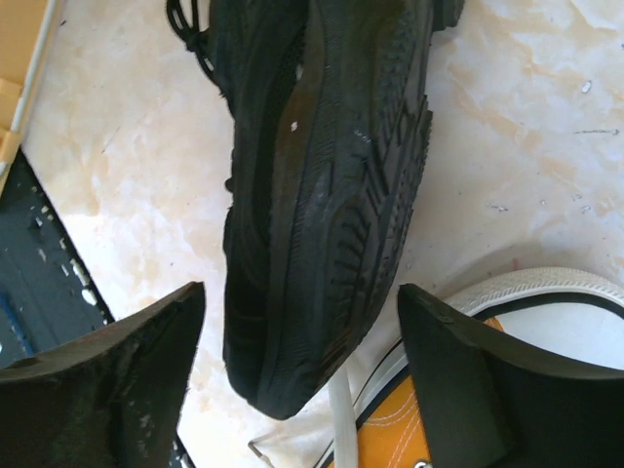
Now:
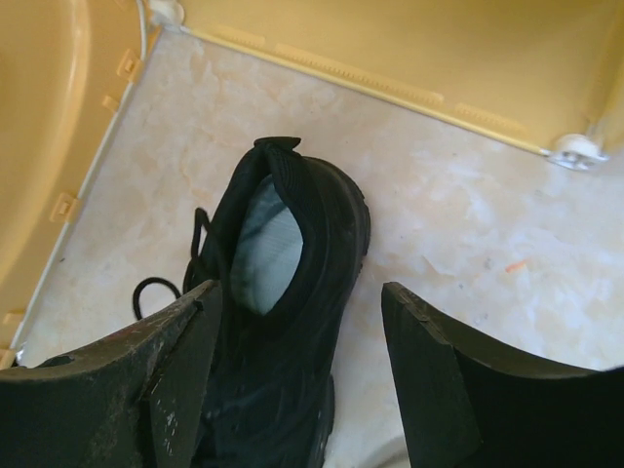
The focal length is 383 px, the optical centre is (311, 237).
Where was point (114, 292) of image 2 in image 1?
[131, 63]
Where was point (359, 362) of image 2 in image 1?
[456, 153]
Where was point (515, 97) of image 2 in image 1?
out of view
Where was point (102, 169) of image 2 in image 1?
out of view
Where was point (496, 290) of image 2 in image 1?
out of view
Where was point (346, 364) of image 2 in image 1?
[438, 155]
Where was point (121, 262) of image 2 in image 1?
[138, 24]
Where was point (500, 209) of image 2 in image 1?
out of view
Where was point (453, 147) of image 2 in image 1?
out of view
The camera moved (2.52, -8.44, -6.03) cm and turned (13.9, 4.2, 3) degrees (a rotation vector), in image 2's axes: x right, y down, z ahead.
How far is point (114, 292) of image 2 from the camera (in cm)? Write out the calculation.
Same point in image 1: (131, 63)
Lens distortion: small
With the camera's turn undone = (131, 63) rotated by (-13.9, -4.2, -3) degrees = (104, 171)
Shift in y = 171 − 292 = -121 px
Pixels from centre = 171 − 237 = -66 px
Depth = (focal length × move down − pixels from centre × move ahead) / shift = (383 × (-8.44) − (-66) × (-6.03)) / (-121) = (-3232.52 − 397.98) / (-121) = -3630.5 / (-121) = 30.0 cm
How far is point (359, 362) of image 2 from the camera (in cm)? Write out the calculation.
Same point in image 1: (456, 153)
Lens distortion: small
With the camera's turn undone = (456, 153) rotated by (-13.9, -4.2, -3) degrees = (420, 242)
Shift in y = 242 − 362 = -120 px
Pixels from centre = 242 − 237 = 5 px
Depth = (focal length × move down − pixels from centre × move ahead) / shift = (383 × (-8.44) − 5 × (-6.03)) / (-120) = (-3232.52 − (-30.15)) / (-120) = -3202.37 / (-120) = 26.7 cm
